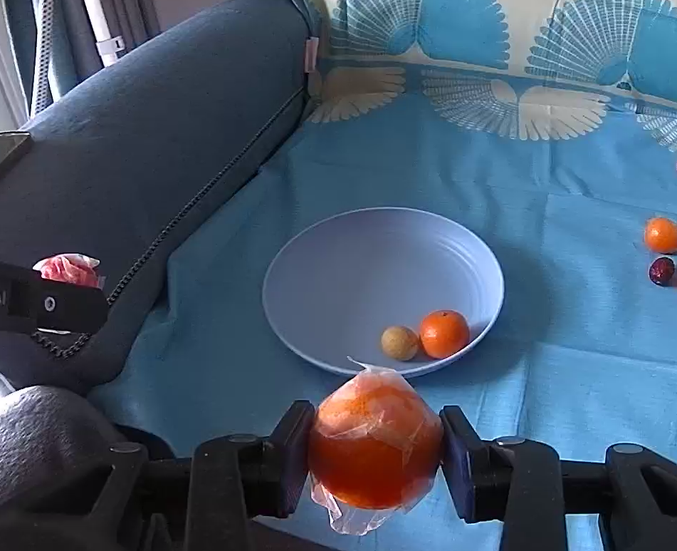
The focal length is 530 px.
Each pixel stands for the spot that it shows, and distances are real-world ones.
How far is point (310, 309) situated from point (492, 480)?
1.173 feet

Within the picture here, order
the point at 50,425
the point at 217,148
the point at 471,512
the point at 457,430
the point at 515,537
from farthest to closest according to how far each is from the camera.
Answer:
the point at 217,148
the point at 50,425
the point at 457,430
the point at 471,512
the point at 515,537

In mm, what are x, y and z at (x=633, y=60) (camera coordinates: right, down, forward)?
(402, -304, 614)

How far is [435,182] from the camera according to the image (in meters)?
0.578

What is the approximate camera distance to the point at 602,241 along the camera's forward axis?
0.477 meters

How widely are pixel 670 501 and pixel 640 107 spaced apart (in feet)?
2.389

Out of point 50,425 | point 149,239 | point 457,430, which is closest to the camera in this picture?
point 457,430

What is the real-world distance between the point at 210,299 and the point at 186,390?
0.100 meters

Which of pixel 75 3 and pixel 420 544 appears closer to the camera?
pixel 420 544

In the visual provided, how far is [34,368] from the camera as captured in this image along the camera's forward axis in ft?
1.124

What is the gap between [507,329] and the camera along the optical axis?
1.351 feet

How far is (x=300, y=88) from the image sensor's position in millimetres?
738

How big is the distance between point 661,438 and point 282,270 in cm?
33.5

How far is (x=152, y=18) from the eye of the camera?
3.448ft

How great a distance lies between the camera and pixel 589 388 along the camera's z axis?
1.178 feet

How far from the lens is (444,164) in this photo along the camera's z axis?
1.982 feet

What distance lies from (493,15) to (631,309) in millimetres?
464

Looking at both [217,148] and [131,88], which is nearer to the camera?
[131,88]

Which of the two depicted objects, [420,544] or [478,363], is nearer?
[420,544]

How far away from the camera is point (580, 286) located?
439 mm

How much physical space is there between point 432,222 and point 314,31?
0.423 metres

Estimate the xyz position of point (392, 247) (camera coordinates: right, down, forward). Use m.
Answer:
(0.050, -0.026, 0.490)

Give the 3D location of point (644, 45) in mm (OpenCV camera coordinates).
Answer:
(414, -323, 597)
